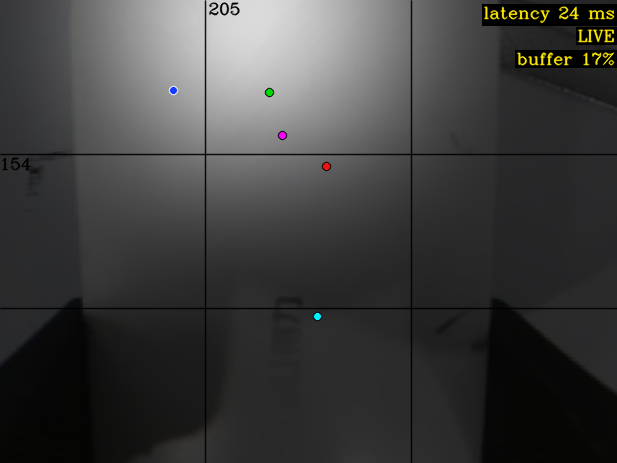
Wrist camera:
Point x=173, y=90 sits 97 millimetres from the camera.
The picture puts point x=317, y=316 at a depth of 104 millimetres.
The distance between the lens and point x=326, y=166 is 99 millimetres.
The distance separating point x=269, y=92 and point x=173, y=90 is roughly 13 millimetres.
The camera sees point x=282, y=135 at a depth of 98 millimetres.
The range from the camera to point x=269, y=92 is 97 millimetres.
